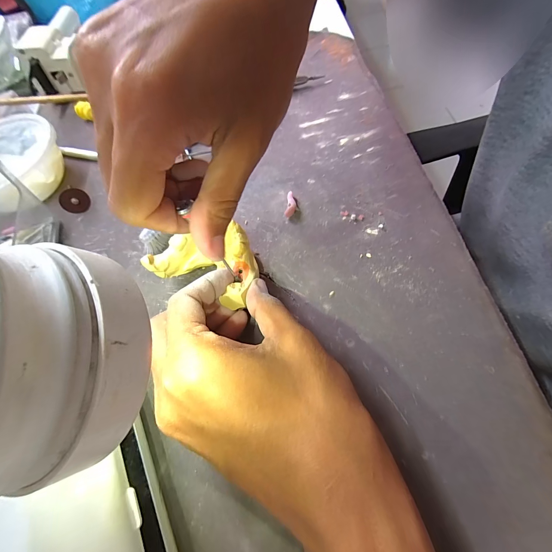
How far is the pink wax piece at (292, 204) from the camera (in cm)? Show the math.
Edges: (291, 191), (287, 219)
True size ~ 2.2 cm
Size in the image = sqrt((291 - 287)**2 + (219 - 191)**2) = 28 px
Focal length ~ 280 px
Distance from the camera = focal length * true size / size in the image = 280 * 2.2 / 28 = 22.0 cm
